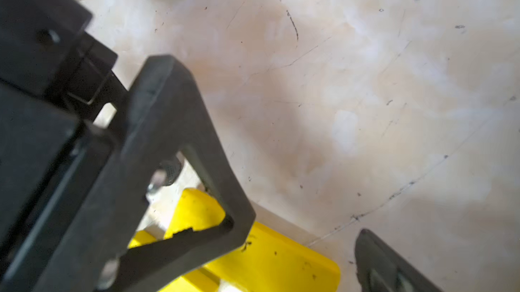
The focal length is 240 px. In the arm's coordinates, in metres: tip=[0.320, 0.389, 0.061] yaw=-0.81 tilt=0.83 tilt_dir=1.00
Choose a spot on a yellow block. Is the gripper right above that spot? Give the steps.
Yellow block: at (280, 273)
Going straight down, the gripper lands at: (237, 246)
Offset right in the picture ≈ 0.017 m
Offset up in the picture ≈ -0.013 m
Picture right, in the arm's axes = (cos(yaw), sin(yaw)) = (cos(-0.81), sin(-0.81)) = (0.689, -0.724)
Picture up, in the arm's axes = (-sin(yaw), cos(yaw)) = (0.724, 0.689)
Move = offset right × picture right + offset up × picture up = 0.017 × (0.689, -0.724) + (-0.013) × (0.724, 0.689) = (0.002, -0.021) m
New position = tip + move = (0.320, 0.389) + (0.002, -0.021) = (0.322, 0.368) m
Distance to move = √(0.002² + (-0.021)²) = 0.021 m
Lined up (within 0.02 m)? 0.021 ≥ 0.02, so no
